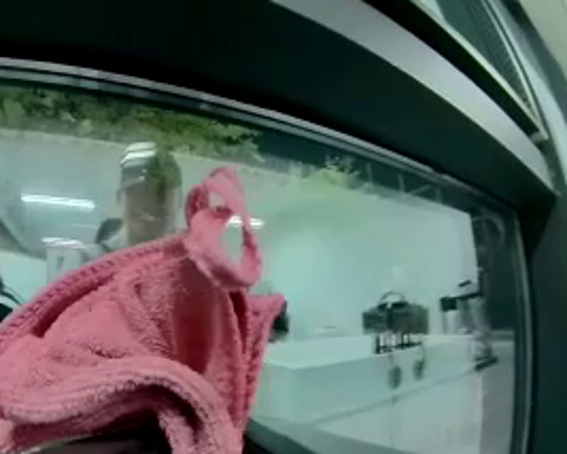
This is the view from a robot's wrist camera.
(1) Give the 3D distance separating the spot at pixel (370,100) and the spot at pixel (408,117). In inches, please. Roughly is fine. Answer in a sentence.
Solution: The Euclidean distance from the spot at pixel (370,100) to the spot at pixel (408,117) measures 2 in.
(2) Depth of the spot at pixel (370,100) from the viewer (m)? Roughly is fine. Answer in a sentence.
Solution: Measured from the camera, the spot at pixel (370,100) is 0.24 m away.
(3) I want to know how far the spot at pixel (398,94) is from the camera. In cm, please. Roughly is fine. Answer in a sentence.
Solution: The distance from the camera to the spot at pixel (398,94) is 24 cm.
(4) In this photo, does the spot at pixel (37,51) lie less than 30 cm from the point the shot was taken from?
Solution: Yes
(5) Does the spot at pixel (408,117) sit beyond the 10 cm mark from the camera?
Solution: Yes
